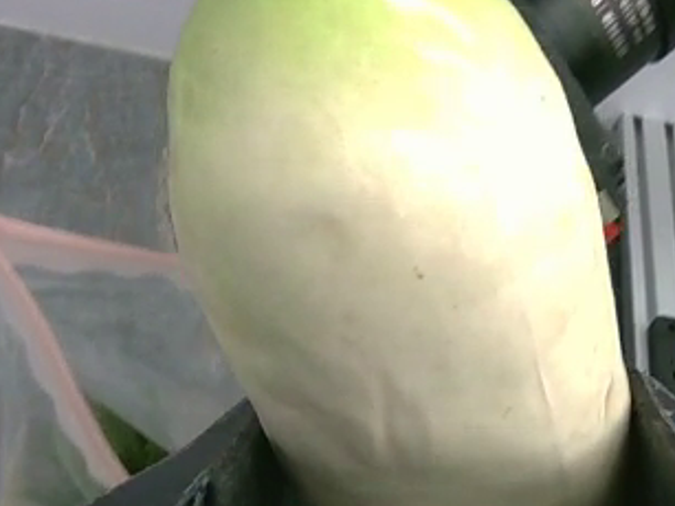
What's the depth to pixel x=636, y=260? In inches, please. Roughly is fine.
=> 25 in from the camera.
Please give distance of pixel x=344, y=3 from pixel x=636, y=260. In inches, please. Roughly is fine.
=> Straight line: 23 in.
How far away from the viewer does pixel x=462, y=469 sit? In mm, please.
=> Roughly 110 mm from the viewpoint.
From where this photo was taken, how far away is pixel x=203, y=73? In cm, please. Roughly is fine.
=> About 10 cm.
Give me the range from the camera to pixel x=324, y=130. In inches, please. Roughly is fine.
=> About 4 in from the camera.
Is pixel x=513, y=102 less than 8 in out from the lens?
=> Yes
